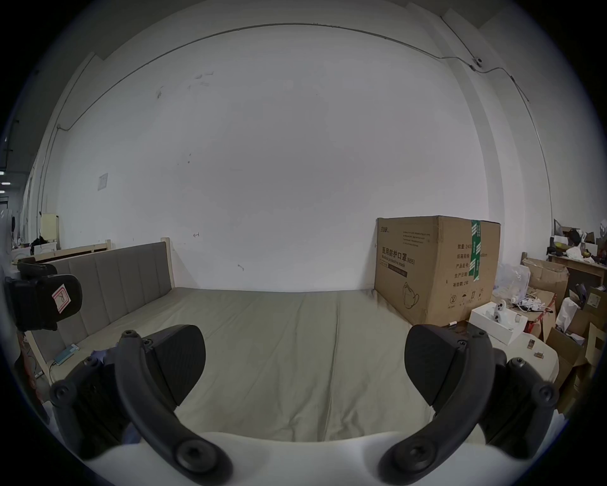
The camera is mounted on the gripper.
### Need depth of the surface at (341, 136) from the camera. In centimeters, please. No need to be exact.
Around 108 centimeters.

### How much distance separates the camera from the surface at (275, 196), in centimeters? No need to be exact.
Around 112 centimeters.

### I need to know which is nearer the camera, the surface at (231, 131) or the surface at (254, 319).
The surface at (254, 319).

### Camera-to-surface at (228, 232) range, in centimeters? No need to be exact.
Around 114 centimeters.

